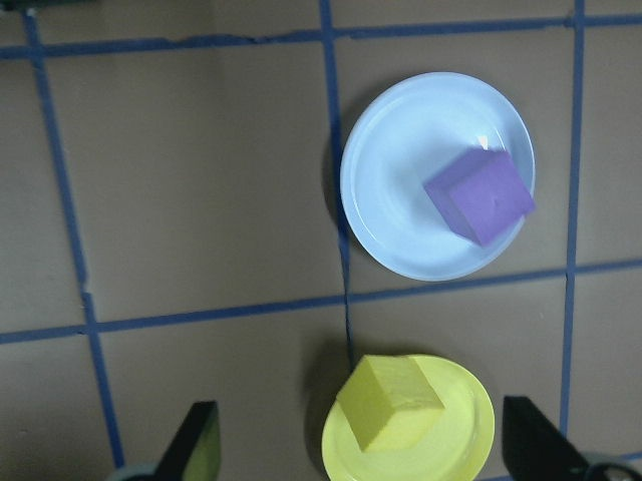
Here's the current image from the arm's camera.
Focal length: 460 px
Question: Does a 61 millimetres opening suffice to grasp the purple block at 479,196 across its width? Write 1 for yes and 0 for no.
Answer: 0

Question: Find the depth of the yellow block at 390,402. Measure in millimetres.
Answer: approx. 400 millimetres

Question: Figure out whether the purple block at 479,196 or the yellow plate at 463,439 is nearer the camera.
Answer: the purple block

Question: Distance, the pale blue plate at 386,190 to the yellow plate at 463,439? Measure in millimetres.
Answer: approx. 290 millimetres

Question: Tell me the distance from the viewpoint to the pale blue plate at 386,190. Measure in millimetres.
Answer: approx. 436 millimetres

